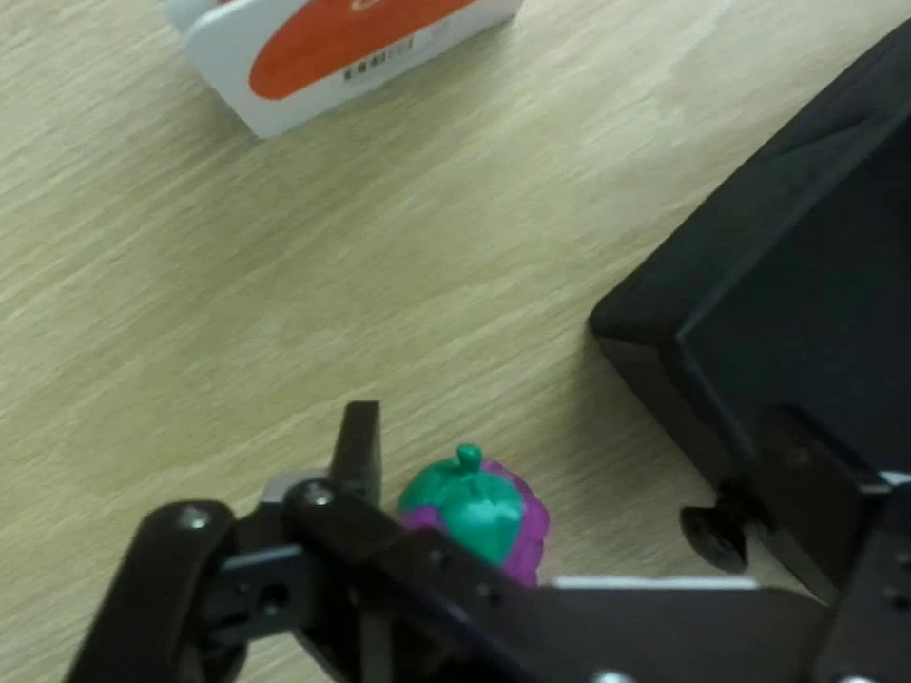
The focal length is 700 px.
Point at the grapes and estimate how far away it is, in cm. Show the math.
Position in the image: (474, 503)
Edges: (417, 474), (545, 536)
Size in the image = √((545 - 417)² + (536 - 474)²) = 142 px
True size ≈ 4.3 cm
Depth = focal length × true size / size in the image = 700 × 4.3 / 142 = 21.2 cm
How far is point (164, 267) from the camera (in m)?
0.218
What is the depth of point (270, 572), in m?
0.111
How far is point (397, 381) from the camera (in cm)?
22.9
